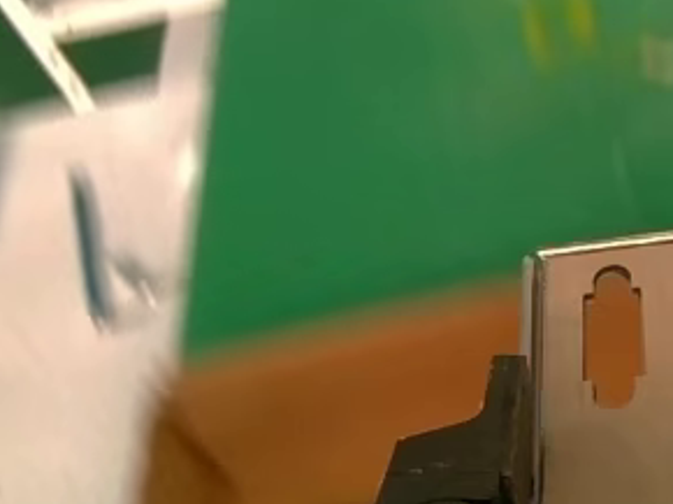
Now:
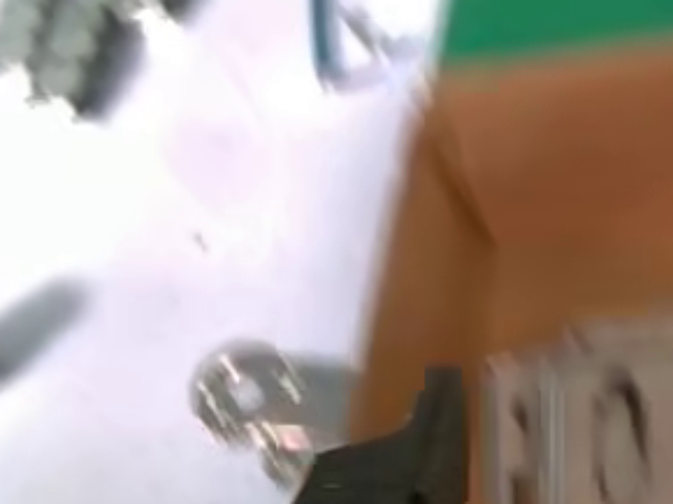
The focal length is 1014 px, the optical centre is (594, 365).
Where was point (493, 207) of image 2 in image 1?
[230, 461]
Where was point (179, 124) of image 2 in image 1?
out of view
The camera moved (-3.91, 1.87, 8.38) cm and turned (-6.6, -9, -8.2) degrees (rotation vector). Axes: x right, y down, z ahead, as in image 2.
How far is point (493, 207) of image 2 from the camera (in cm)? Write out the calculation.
Match in image 1: (230, 461)
Lens distortion: small
Without the rotation = (230, 461) rotated by (6.6, 9, 8.2) degrees = (400, 303)
Parallax in y = 303 - 207 = 96 px
Pixels from centre = 303 - 365 = -62 px
Depth = (focal length * move down - pixels from centre * move ahead) / parallax = (1014 * 1.87 - (-62) * 8.38) / 96 = (1896.18 - (-519.56)) / 96 = 2415.74 / 96 = 25.2 cm
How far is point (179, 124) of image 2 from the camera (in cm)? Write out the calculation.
Match in image 1: out of view, so can't triangulate
Estimated depth: about 49.0 cm
